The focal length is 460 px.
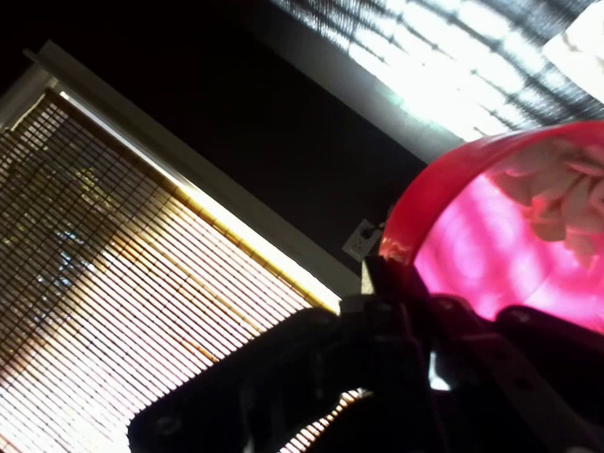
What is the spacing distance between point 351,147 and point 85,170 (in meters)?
0.772

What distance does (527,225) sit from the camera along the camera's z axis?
0.189 m

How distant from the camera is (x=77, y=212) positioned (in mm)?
1338

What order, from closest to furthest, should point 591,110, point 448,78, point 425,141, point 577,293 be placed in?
point 577,293, point 591,110, point 448,78, point 425,141

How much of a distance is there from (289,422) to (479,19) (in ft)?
1.483

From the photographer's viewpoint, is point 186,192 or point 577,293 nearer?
point 577,293

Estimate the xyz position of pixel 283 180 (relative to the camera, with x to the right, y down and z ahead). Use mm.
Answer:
(-51, -129, 1284)

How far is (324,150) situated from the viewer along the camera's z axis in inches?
50.24

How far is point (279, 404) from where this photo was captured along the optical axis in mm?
105

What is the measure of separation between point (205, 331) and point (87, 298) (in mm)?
347

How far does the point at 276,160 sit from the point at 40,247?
0.720 meters

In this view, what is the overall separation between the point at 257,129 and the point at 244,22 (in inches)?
18.51

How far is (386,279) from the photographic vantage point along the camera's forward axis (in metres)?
0.146

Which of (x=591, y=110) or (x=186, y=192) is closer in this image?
(x=591, y=110)

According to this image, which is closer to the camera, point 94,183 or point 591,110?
point 591,110

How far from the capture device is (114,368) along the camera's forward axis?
130.4 cm

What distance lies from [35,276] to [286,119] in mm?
839

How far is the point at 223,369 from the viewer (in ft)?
0.328

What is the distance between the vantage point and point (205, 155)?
128.9 centimetres

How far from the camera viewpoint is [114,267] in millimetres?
1326

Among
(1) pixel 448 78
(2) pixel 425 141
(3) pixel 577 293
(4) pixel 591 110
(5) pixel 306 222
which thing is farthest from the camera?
(5) pixel 306 222

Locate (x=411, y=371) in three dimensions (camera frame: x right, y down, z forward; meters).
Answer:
(0.022, 0.029, 0.092)

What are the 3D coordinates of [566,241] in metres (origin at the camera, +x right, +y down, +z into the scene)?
(0.108, 0.006, 0.188)
